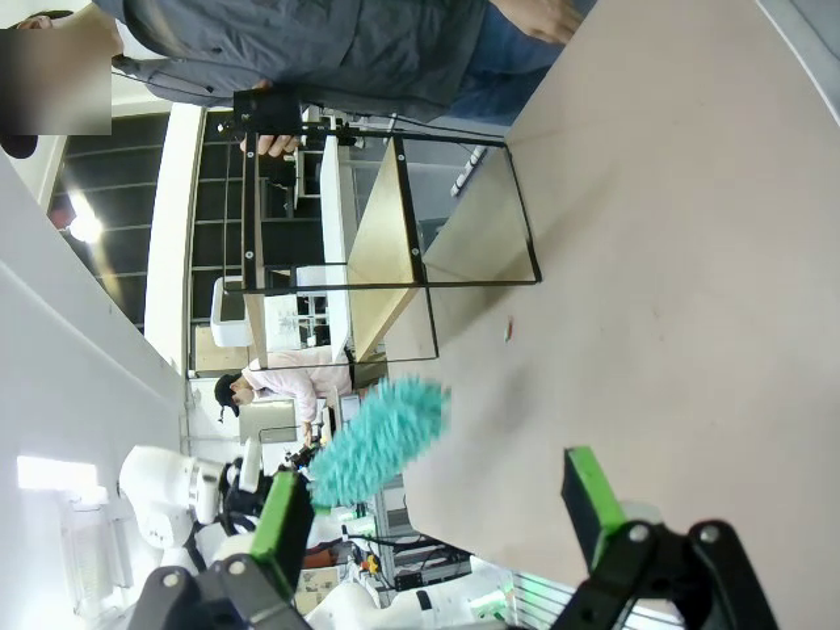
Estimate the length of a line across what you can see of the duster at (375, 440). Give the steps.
Actual size ≈ 10.1 cm
Edges: (352, 417), (404, 469)
Size in the image = √((404 − 352)² + (469 − 417)²) = 74 px
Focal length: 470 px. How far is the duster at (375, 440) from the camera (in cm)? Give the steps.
Distance = focal length × actual size / size in the image = 470 × 10.1 / 74 = 64.1 cm
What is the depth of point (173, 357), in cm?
505.9
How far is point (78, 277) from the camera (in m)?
2.557
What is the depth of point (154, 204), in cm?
523.3
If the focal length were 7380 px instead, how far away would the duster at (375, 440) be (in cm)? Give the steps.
Distance = focal length × actual size / size in the image = 7380 × 10.1 / 74 = 1007.3 cm
